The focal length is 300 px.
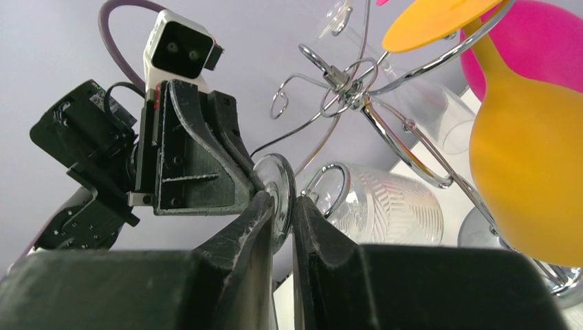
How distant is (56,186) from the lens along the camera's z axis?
0.55 m

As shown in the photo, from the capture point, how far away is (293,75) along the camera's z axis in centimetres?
55.1

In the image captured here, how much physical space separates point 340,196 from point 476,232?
0.35 meters

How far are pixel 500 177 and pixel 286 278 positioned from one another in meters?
0.65

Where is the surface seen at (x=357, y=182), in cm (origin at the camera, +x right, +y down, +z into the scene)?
(3.7, 1.0, 16.0)

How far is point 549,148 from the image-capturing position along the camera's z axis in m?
0.15

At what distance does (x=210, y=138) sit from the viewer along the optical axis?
193 mm

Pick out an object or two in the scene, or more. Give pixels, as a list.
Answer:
- orange glass (523, 172)
- wine glass rack (341, 82)
- pink glass (543, 41)

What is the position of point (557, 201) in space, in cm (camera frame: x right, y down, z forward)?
(14.1, 2.0, 15.4)

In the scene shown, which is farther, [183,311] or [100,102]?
[100,102]

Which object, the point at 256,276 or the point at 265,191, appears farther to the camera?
the point at 265,191

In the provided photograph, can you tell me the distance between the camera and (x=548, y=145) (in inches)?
5.94

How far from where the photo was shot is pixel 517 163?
16.0 cm

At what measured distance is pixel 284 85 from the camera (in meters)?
0.56

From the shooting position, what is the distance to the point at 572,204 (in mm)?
152

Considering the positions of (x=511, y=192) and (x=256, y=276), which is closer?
(x=256, y=276)

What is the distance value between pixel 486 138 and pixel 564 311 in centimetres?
27.5

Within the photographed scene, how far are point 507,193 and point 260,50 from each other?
452 millimetres
